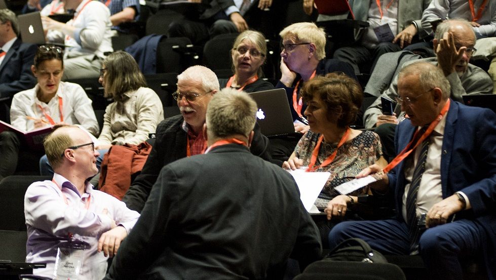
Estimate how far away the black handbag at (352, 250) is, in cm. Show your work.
Edge pixels: (324, 258), (388, 262)
Actual size ≈ 23.4 cm
Apparent size = √((388 - 324)² + (262 - 258)²) = 64 px
Focal length ≈ 1240 px
Depth = focal length × actual size / apparent size = 1240 × 23.4 / 64 = 453.4 cm
